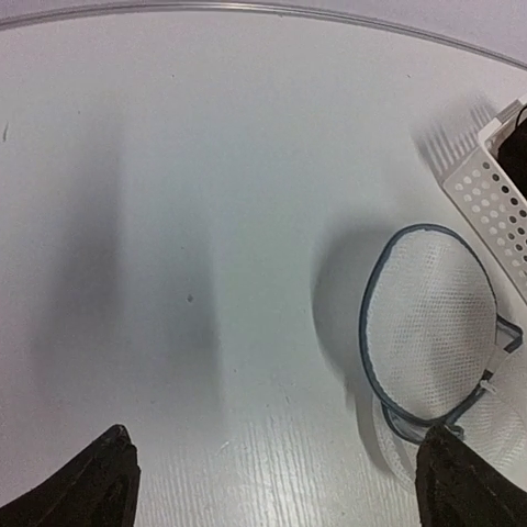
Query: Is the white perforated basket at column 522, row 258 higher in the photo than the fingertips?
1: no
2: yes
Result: 2
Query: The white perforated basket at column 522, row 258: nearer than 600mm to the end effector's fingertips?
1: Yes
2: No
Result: 1
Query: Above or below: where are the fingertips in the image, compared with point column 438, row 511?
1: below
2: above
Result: 2
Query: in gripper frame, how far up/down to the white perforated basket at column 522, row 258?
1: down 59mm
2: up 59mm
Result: 1
